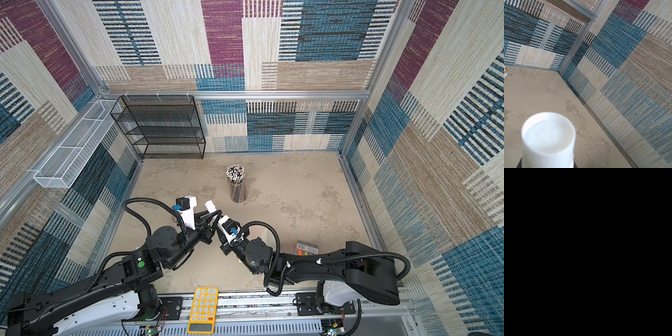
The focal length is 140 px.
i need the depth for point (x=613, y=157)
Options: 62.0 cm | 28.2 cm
62.0 cm
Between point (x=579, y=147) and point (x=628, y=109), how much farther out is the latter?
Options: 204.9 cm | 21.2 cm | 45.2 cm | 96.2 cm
21.2 cm
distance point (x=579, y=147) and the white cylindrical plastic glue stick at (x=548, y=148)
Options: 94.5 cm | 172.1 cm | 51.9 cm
51.9 cm
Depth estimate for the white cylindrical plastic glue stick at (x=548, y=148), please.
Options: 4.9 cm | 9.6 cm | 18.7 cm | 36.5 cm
4.9 cm
